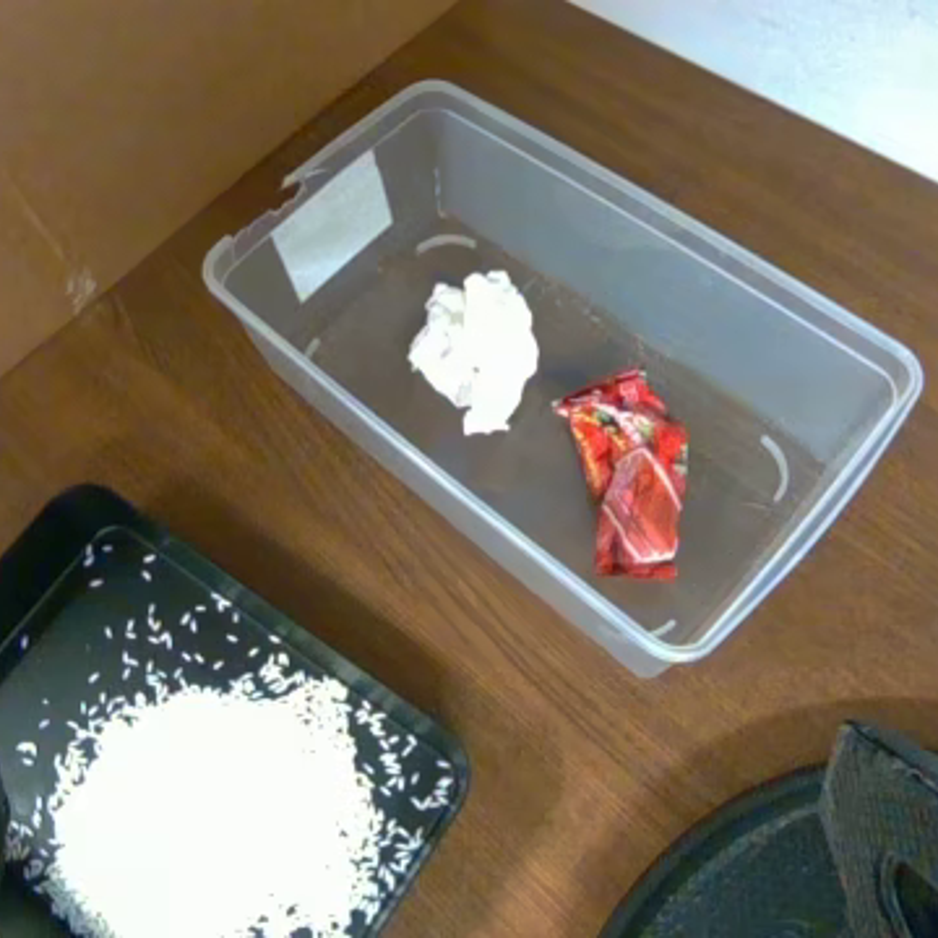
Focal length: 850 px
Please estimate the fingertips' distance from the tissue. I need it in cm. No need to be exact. 40
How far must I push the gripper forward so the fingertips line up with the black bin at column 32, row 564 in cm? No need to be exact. 31
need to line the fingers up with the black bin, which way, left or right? left
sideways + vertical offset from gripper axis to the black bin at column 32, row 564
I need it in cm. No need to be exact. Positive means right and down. (-21, 17)
